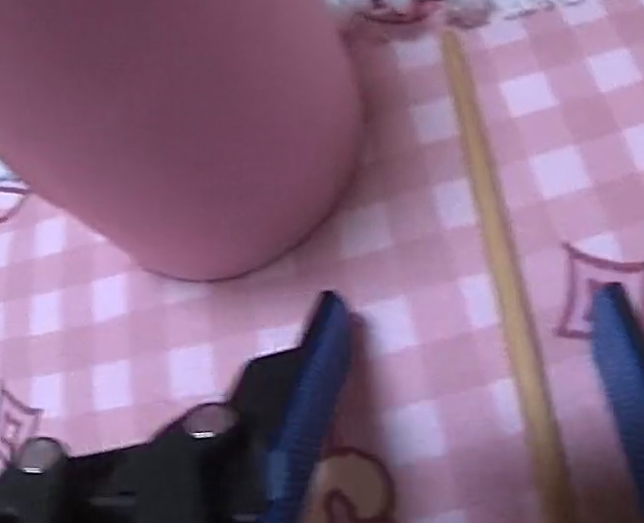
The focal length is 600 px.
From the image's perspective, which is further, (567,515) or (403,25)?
(403,25)

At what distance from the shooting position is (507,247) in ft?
0.425

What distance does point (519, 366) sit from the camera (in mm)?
120

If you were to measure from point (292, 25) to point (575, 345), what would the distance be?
0.087m

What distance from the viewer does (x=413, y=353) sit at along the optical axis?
0.129 m

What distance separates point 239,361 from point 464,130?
78 mm

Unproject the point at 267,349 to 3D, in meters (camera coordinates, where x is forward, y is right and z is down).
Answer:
(0.140, -0.013, 0.021)

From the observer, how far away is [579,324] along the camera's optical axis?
0.119 meters

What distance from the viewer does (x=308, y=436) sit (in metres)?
0.094

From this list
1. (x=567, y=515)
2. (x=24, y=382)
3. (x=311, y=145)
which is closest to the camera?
(x=567, y=515)

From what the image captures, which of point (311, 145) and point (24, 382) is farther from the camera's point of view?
point (24, 382)

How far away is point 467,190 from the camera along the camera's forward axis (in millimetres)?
138

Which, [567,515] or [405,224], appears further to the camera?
[405,224]

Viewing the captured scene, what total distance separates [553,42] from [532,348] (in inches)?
3.30

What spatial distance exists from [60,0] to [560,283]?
0.110 meters

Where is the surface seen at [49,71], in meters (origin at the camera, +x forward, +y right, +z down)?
(0.081, -0.042, -0.026)

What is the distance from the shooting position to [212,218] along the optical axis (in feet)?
0.417

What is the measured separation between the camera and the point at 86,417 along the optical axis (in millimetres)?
148

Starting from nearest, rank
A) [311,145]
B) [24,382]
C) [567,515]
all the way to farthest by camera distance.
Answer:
1. [567,515]
2. [311,145]
3. [24,382]

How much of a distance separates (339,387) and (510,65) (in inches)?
3.69

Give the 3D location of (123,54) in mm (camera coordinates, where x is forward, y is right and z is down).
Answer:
(84, -31, -29)

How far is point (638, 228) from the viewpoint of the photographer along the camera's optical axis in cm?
12.2

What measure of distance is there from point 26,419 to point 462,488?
118mm
